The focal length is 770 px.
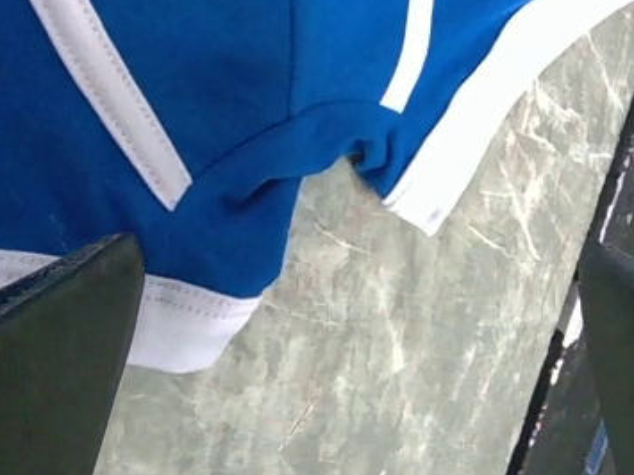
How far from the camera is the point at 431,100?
216 mm

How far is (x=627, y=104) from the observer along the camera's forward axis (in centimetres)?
30.7

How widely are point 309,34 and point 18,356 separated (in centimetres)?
10.0

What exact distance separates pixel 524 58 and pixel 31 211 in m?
0.163

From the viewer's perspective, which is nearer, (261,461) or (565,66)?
(261,461)

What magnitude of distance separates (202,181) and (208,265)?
19mm

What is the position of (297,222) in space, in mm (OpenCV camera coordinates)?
(-5, -4, 210)

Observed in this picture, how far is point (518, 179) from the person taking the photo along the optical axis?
10.66 inches

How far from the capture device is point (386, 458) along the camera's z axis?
0.874 feet

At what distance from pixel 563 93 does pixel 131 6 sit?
176mm

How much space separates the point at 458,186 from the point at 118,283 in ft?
0.434

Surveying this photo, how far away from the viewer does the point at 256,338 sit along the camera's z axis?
213mm

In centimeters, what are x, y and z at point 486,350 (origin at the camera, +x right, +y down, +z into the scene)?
(6.4, 4.2, 28.7)

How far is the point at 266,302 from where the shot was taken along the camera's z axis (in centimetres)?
21.1

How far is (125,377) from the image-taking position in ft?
0.623

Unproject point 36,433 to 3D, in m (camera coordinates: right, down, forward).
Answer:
(-0.038, 0.027, 0.113)

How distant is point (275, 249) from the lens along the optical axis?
0.183 meters

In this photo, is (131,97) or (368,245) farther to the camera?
(368,245)

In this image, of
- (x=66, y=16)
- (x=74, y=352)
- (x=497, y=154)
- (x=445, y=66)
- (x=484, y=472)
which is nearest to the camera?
(x=74, y=352)

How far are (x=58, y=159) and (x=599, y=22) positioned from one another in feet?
0.680

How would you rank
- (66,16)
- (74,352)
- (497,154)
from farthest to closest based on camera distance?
(497,154) > (66,16) > (74,352)

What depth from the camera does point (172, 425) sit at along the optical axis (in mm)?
203

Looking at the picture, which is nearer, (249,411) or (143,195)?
(143,195)
